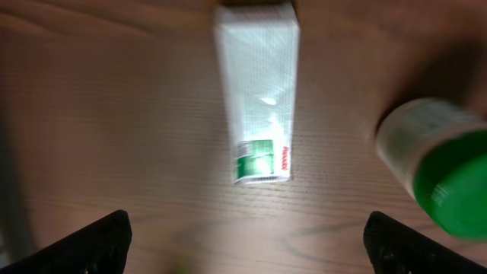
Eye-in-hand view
If the image were rotated by four quarter turns, would the green lid sit on the right or left? Answer in JSON.
=> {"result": "right"}
In a left-to-right scan of the image, is the green lid met after or before the midpoint? Answer in JSON.
=> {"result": "after"}
